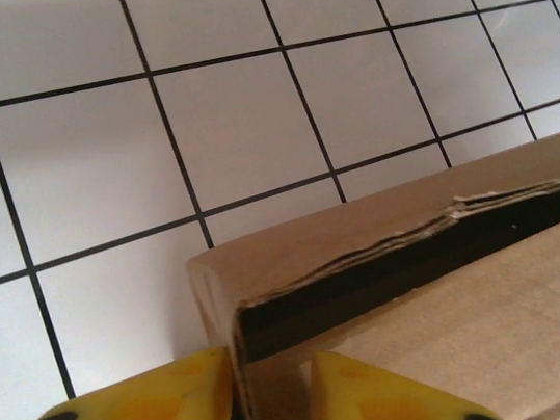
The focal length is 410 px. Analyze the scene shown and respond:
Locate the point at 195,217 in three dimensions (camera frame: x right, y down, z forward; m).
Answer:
(-0.053, 0.005, 0.257)

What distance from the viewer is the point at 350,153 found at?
303 millimetres

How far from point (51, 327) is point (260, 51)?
0.740ft

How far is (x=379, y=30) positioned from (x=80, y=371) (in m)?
0.324

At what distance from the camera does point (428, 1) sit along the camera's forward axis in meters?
0.363

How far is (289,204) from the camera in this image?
27.9 cm

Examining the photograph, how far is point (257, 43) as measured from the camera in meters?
0.299

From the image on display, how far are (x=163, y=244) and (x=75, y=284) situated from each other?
0.177 feet

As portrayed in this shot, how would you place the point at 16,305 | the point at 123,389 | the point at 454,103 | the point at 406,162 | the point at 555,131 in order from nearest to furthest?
the point at 123,389 → the point at 16,305 → the point at 406,162 → the point at 454,103 → the point at 555,131

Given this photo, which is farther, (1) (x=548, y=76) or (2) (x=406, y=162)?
(1) (x=548, y=76)

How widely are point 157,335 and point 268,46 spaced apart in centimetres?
21.3

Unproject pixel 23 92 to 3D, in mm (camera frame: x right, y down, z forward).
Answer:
(-154, -71, 241)

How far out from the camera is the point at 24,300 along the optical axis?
217 mm

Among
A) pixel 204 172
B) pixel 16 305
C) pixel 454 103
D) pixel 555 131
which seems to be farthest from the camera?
pixel 555 131

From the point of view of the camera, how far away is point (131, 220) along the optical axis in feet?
0.800

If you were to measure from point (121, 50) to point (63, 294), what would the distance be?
0.519ft

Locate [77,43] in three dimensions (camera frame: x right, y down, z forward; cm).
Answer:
(-12.9, -10.6, 25.8)

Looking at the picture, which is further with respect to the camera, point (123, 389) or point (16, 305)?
point (16, 305)

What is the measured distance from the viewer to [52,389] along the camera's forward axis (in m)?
0.211

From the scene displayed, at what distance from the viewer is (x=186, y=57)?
0.916ft

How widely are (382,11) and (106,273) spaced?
295mm

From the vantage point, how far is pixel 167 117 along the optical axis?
26.6 cm
